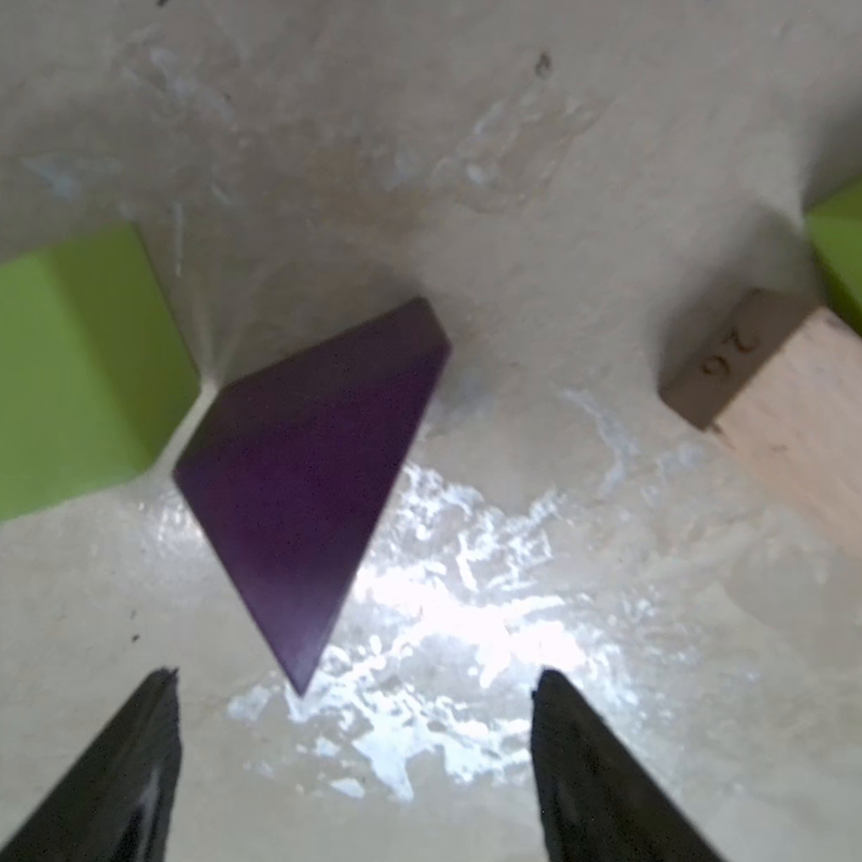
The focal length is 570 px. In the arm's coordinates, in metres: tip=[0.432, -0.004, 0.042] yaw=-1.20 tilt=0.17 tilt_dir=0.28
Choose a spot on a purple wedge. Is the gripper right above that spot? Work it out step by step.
Purple wedge: pixel (310, 478)
Spot straight below the gripper: (356, 596)
Gap right in the image ~ -0.006 m
Gap up in the image ~ 0.041 m
Image right, in the arm's axes = (cos(yaw), sin(yaw)) = (cos(-1.20), sin(-1.20)) = (0.362, -0.932)
Image up, in the arm's axes = (-sin(yaw), cos(yaw)) = (0.932, 0.362)
Move = gap right * image right + gap up * image up = -0.006 * (0.362, -0.932) + 0.041 * (0.932, 0.362) = (0.036, 0.020) m
Target = tip + move = (0.432, -0.004) + (0.036, 0.020) = (0.468, 0.016) m
Length of the move = sqrt(0.036**2 + 0.020**2) = 0.041 m
Lined up (within 0.02 m)? 0.041 >= 0.02, so no
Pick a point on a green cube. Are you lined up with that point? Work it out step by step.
Green cube: pixel (30, 372)
Spot straight below the gripper: (356, 596)
Gap right in the image ~ -0.041 m
Gap up in the image ~ 0.056 m
Image right, in the arm's axes = (cos(yaw), sin(yaw)) = (cos(-1.20), sin(-1.20)) = (0.362, -0.932)
Image up, in the arm's axes = (-sin(yaw), cos(yaw)) = (0.932, 0.362)
Move = gap right * image right + gap up * image up = -0.041 * (0.362, -0.932) + 0.056 * (0.932, 0.362) = (0.037, 0.058) m
Target = tip + move = (0.432, -0.004) + (0.037, 0.058) = (0.469, 0.054) m
Length of the move = sqrt(0.037**2 + 0.058**2) = 0.069 m
Lined up (within 0.02 m)? 0.069 >= 0.02, so no
